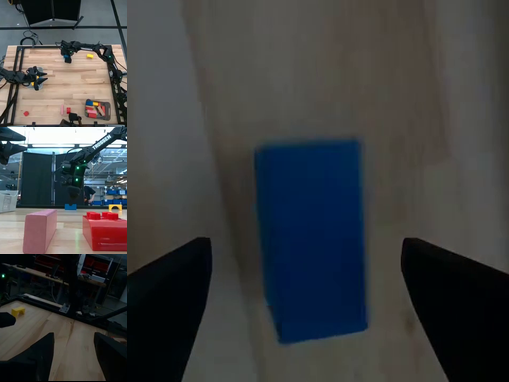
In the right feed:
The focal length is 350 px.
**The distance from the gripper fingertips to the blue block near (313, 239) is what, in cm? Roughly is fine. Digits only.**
2

